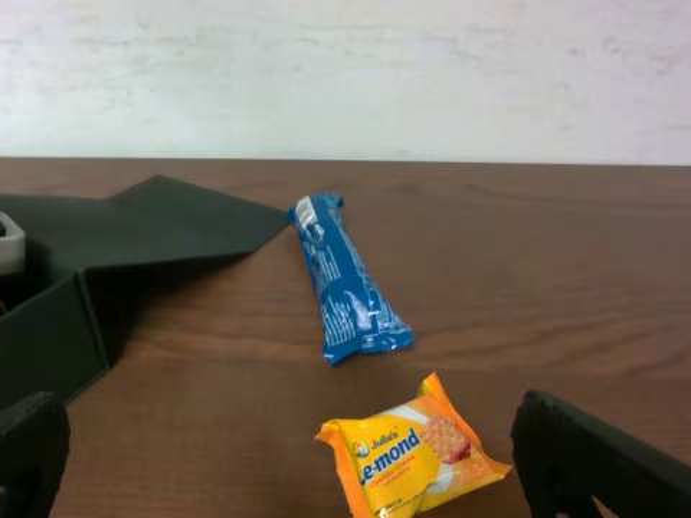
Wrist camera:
- tool tip to the yellow snack pack along axis: 9.7 cm
- the packet @ (363, 324) axial distance ahead of gripper: 18.4 cm
- the yellow snack pack lateral offset from jaws: 6.4 cm right
- wrist-cam vertical offset from the tool axis to the yellow snack pack: 11.7 cm down
